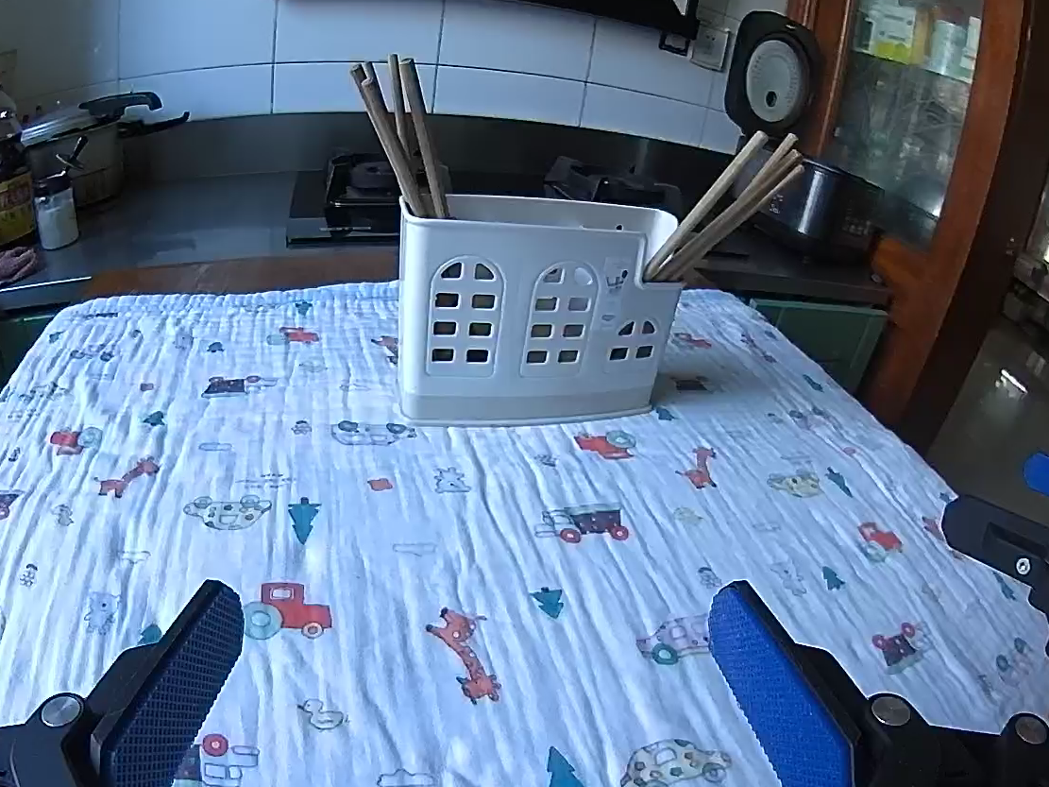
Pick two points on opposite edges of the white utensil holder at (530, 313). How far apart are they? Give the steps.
Actual span ≈ 15.9 cm
Edges: (539, 197), (539, 422)
Apparent span = 422 − 197 = 225 px
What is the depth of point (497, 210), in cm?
37.8
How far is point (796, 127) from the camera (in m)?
1.102
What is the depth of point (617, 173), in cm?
107.3
